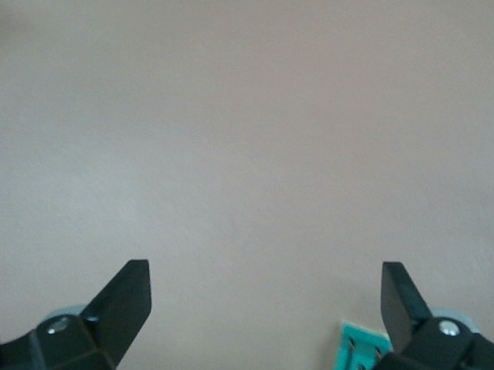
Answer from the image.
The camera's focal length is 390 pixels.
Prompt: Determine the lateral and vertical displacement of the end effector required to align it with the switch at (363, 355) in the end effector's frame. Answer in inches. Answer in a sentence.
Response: The sideways and vertical offset from the gripper's axis to the switch at (363, 355) is 2.7in right and 4.9in down.

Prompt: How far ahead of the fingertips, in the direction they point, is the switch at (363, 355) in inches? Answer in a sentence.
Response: Along the tool axis, the switch at (363, 355) sits beyond the tool tip by 5.3in.

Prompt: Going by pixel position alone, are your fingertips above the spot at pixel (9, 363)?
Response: Yes.

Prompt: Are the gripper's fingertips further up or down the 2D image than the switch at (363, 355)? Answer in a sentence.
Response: The gripper's fingertips are further up in the 2D image.

